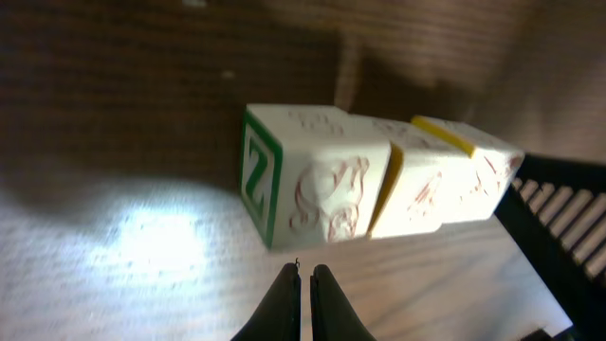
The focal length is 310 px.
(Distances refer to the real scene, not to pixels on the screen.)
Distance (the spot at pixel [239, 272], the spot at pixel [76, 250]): 2.1 in
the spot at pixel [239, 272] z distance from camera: 4.6 in
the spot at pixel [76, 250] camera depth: 3.4 in
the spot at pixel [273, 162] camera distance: 2.7 in
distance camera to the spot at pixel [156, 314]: 4.3 in
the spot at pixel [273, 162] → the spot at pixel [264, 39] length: 1.4 in
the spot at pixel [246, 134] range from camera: 3.4 in
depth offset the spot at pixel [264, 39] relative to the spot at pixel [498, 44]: -1.5 in
